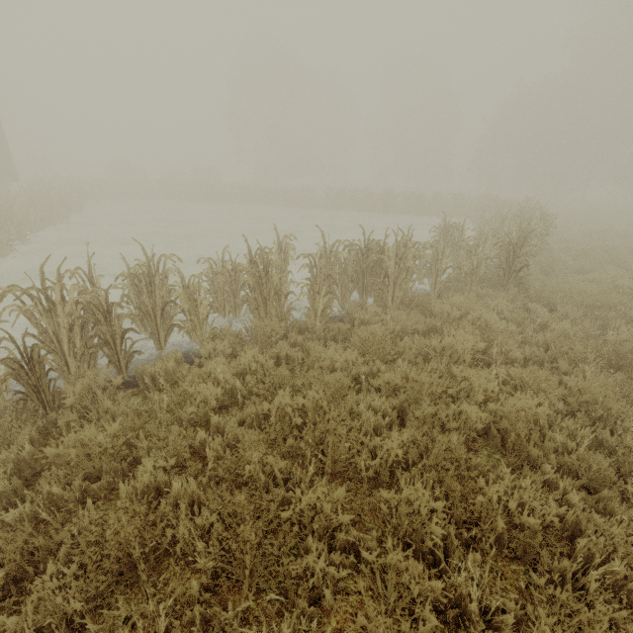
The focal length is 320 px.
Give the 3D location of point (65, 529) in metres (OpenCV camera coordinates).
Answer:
(-2.07, 1.76, 2.61)

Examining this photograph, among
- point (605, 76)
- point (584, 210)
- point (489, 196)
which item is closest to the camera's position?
point (489, 196)

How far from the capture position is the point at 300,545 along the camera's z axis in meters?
2.91

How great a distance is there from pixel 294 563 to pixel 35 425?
10.9ft

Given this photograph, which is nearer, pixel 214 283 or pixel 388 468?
pixel 388 468

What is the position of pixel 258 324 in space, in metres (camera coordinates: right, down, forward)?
(-1.00, 0.15, 5.47)

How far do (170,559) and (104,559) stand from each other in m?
0.70

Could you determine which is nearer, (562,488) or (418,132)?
(562,488)

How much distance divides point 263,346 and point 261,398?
1525 mm

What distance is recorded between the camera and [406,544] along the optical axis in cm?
295

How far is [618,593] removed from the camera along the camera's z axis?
8.22 ft

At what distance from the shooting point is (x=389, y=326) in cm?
630

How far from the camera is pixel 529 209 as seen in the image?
15805mm

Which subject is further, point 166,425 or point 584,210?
point 584,210

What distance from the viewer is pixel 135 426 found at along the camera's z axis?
3729 mm

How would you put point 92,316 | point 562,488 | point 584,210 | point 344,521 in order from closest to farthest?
point 344,521
point 562,488
point 92,316
point 584,210

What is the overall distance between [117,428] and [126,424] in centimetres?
26

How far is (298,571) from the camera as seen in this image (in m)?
2.44

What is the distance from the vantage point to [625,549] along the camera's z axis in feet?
8.25

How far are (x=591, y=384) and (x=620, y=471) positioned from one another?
4.90ft
